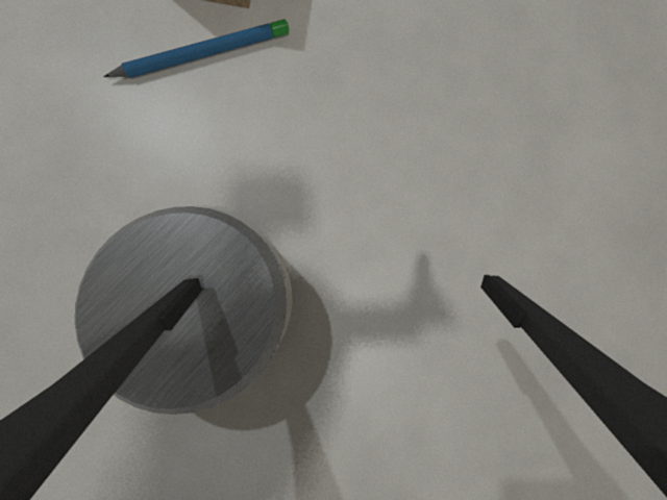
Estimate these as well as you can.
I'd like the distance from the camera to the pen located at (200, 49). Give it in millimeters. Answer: Close to 148 mm.
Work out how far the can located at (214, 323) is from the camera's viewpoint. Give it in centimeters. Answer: Close to 10.5 cm.
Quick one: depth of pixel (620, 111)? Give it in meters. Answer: Looks like 0.167 m.
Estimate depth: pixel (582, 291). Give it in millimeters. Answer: 152 mm.
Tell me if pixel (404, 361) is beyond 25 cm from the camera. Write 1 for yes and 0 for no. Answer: 0
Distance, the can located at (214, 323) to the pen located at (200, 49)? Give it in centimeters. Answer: 15.2 cm or so.
